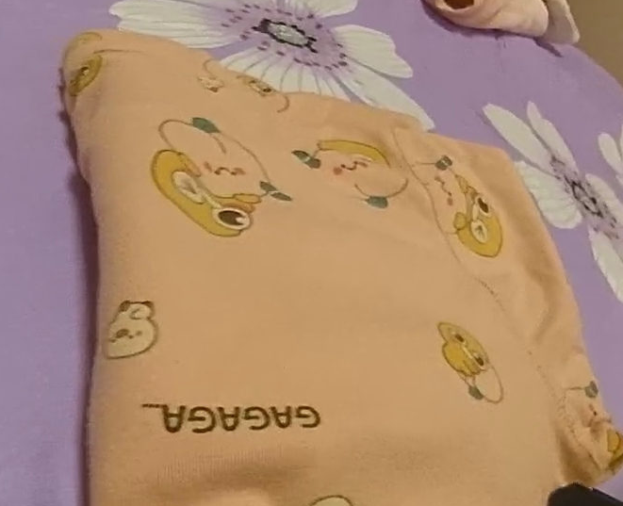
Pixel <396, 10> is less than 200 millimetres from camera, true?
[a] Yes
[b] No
[b] No
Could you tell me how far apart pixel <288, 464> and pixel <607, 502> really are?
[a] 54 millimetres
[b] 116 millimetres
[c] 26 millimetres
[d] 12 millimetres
[b] 116 millimetres
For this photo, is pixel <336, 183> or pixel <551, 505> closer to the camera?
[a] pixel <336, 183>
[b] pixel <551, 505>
[b] pixel <551, 505>
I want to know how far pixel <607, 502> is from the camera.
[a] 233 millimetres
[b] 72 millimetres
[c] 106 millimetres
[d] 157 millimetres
[d] 157 millimetres
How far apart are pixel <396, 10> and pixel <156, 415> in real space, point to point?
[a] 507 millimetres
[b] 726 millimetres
[a] 507 millimetres
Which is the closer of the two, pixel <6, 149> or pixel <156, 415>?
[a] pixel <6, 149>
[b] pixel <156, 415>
[b] pixel <156, 415>
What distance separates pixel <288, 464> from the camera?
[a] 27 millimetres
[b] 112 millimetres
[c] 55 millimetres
[b] 112 millimetres
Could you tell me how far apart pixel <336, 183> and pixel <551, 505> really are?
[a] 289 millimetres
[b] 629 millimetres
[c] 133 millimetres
[c] 133 millimetres
